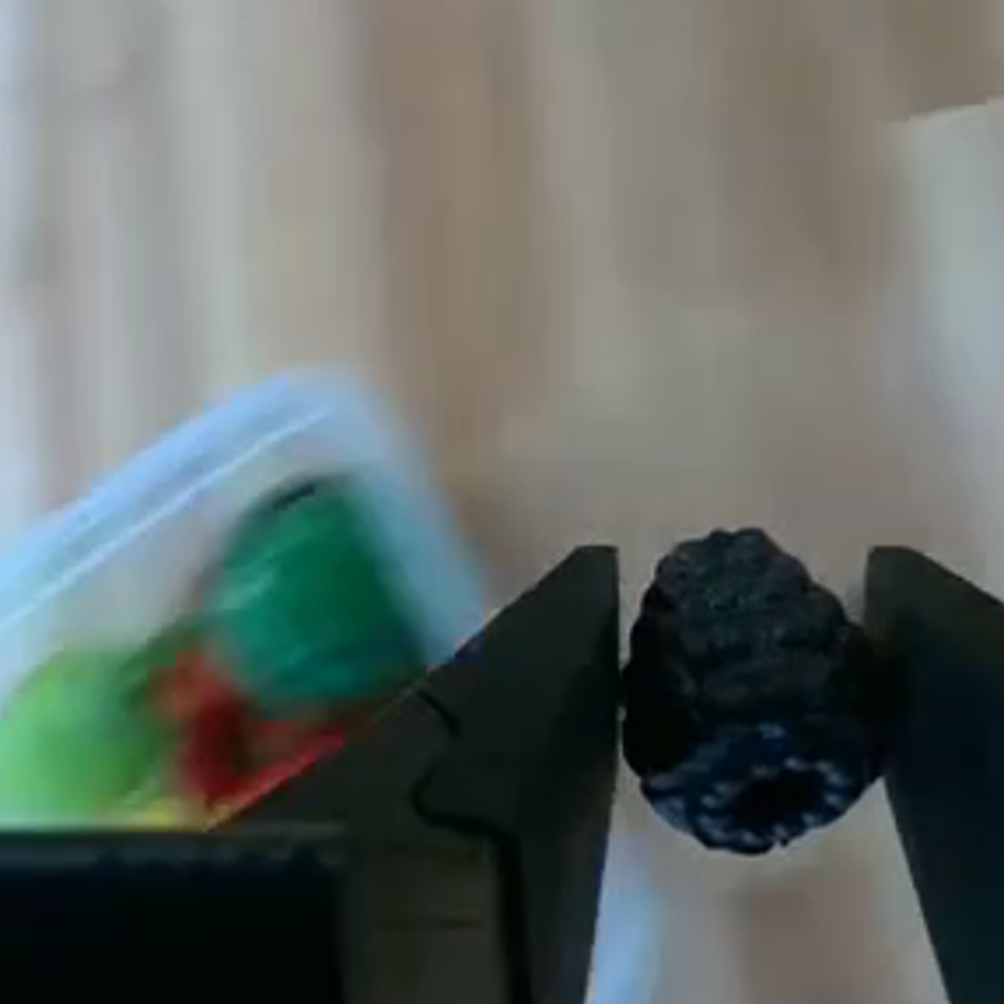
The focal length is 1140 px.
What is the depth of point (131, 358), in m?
0.358
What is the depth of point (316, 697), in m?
0.279
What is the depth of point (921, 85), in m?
0.315
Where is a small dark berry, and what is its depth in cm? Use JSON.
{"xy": [750, 694], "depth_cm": 9.3}
